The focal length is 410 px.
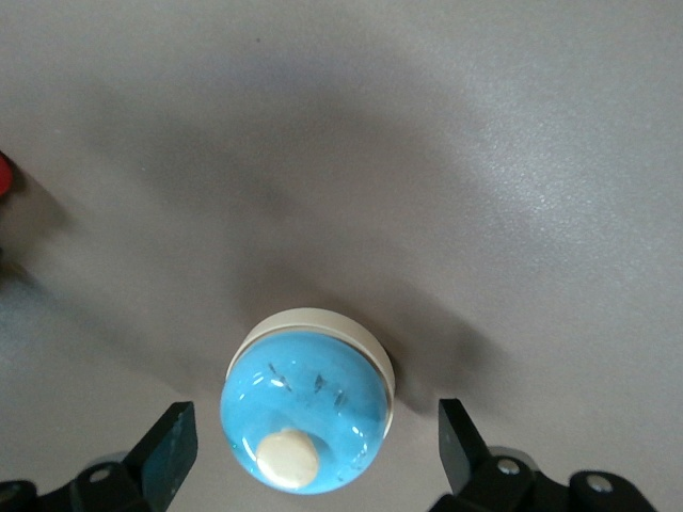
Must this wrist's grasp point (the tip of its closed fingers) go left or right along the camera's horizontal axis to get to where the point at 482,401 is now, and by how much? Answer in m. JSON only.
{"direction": "right", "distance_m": 0.063}

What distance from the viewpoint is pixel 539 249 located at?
138 millimetres

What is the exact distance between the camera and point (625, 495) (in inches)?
3.60

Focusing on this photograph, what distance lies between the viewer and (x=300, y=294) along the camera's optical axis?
0.153 metres

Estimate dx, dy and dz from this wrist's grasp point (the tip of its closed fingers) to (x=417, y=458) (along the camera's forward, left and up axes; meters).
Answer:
(0.002, -0.041, -0.021)

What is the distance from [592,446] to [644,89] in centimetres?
12.7

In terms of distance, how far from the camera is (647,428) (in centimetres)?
15.1

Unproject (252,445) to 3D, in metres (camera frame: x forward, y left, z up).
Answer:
(0.128, 0.029, -0.059)

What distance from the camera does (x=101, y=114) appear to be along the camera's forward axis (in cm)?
14.3

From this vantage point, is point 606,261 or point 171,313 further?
point 171,313

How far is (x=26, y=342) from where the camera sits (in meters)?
0.173

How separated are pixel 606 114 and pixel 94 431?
23.3 cm

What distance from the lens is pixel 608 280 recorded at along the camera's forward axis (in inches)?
5.43

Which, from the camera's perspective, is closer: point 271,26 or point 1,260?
point 271,26

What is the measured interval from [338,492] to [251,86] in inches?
6.46

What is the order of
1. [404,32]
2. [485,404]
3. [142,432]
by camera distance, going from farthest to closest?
[142,432], [485,404], [404,32]

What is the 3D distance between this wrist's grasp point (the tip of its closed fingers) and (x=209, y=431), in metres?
0.050

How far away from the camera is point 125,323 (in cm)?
16.5

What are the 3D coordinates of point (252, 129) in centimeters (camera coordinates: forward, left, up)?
(13.8, 3.1, 4.3)

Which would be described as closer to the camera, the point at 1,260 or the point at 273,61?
the point at 273,61

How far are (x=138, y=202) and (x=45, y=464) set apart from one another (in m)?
0.139

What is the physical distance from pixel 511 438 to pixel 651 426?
49 mm

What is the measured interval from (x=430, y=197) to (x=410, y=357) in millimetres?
60

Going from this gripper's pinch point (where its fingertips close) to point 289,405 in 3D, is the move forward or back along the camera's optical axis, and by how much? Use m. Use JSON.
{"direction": "back", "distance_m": 0.040}

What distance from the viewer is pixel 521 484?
0.097 m

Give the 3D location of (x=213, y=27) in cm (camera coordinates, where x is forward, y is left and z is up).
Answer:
(13.1, 4.1, 7.4)

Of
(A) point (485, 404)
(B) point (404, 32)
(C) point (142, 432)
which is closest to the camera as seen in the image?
(B) point (404, 32)
